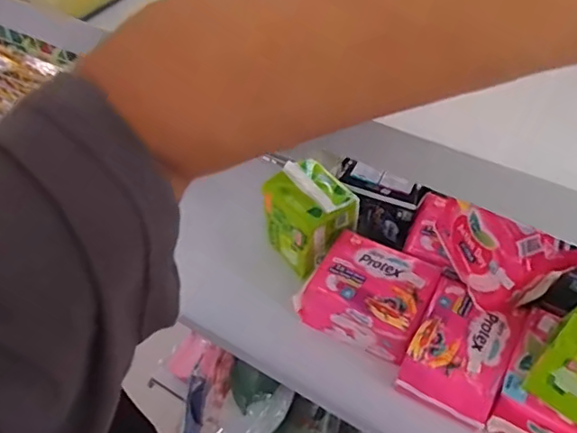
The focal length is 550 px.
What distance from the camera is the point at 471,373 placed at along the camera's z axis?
0.533 meters

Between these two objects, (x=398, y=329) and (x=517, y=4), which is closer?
(x=517, y=4)

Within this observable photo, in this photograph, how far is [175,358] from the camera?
104.4cm

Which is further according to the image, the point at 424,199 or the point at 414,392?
the point at 424,199

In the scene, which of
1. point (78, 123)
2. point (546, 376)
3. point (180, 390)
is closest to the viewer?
point (78, 123)

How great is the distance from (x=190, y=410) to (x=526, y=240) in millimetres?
660

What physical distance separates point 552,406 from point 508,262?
0.134 meters

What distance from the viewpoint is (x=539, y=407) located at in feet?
1.653

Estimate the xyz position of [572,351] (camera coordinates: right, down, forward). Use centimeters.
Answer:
(23.8, 11.3, 45.8)

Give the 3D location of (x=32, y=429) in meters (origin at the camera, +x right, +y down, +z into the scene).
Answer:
(-0.103, 0.086, 0.220)

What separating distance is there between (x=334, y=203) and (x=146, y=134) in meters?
0.422

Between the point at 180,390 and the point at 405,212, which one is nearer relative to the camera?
the point at 405,212

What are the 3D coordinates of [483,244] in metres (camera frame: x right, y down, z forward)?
(0.198, 0.028, 0.555)

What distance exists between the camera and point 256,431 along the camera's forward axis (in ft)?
2.585

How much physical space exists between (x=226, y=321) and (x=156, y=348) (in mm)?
167

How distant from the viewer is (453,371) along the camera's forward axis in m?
0.539

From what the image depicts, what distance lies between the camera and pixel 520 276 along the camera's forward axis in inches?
20.50

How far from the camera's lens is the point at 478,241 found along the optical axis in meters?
0.563

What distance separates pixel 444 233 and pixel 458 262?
0.121ft

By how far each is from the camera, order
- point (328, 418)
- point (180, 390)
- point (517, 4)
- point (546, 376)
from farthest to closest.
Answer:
1. point (180, 390)
2. point (328, 418)
3. point (546, 376)
4. point (517, 4)

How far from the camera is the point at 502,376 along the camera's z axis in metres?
0.525

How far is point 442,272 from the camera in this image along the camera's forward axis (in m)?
0.614

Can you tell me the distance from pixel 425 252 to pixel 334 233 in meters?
0.115
